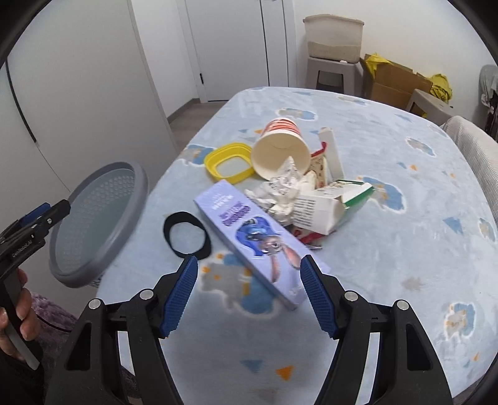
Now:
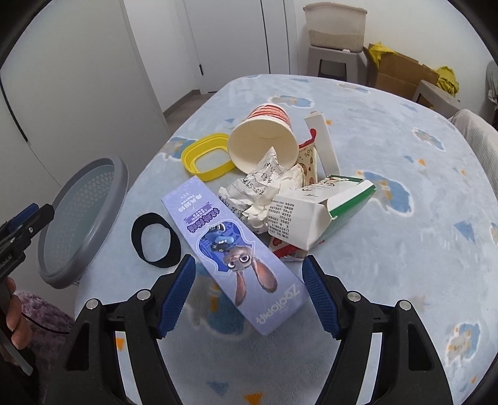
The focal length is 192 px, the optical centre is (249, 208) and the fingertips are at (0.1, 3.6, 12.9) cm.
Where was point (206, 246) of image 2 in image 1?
[242, 236]
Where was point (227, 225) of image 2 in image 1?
[258, 219]
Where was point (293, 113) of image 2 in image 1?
[300, 126]
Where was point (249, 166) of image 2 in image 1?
[268, 172]
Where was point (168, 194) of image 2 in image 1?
[200, 195]
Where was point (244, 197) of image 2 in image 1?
[270, 197]
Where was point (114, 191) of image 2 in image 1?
[137, 193]
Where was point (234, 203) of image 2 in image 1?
[261, 202]
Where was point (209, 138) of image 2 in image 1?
[227, 147]
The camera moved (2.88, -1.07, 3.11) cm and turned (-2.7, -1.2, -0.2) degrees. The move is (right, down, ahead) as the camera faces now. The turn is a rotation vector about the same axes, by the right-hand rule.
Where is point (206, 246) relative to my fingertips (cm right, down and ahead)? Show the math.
In image 1: (242, 236)
Lens distortion: small
With the camera's turn undone = (242, 236) rotated by (2.7, 1.2, 0.2) degrees = (246, 227)
Parallax in x = 246 - 206 = 40 px
Pixels from centre = 246 - 249 = -3 px
Depth = (focal length * move right - pixels from centre * move ahead) / parallax = (192 * 2.88 - (-3) * 3.11) / 40 = (552.96 - (-9.33)) / 40 = 562.29 / 40 = 14.1 cm
Right of the camera = (x - centre x) * depth / focal length = (206 - 249) * 14.1 / 192 = -3.2 cm
Down from the camera = (y - centre y) * depth / focal length = (246 - 208) * 14.1 / 192 = 2.8 cm
Offset = (right, down, depth) - fingertips = (-3.2, 2.8, 14.1) - (0.1, 3.6, 12.9) = (-3.3, -0.8, 1.2) cm
Between the fingers? maybe
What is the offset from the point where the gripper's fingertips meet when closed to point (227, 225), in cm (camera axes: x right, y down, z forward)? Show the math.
In image 1: (258, 219)
Lens distortion: small
With the camera's turn undone = (258, 219) rotated by (2.7, 1.2, 0.2) degrees = (262, 210)
Parallax in x = 262 - 227 = 35 px
Pixels from centre = 262 - 249 = 13 px
Depth = (focal length * move right - pixels from centre * move ahead) / parallax = (192 * 2.88 - 13 * 3.11) / 35 = (552.96 - 40.43) / 35 = 512.53 / 35 = 14.6 cm
Right of the camera = (x - centre x) * depth / focal length = (227 - 249) * 14.6 / 192 = -1.7 cm
Down from the camera = (y - centre y) * depth / focal length = (225 - 208) * 14.6 / 192 = 1.3 cm
Offset = (right, down, depth) - fingertips = (-1.7, 1.3, 14.6) - (0.1, 3.6, 12.9) = (-1.8, -2.3, 1.7) cm
Between the fingers? no
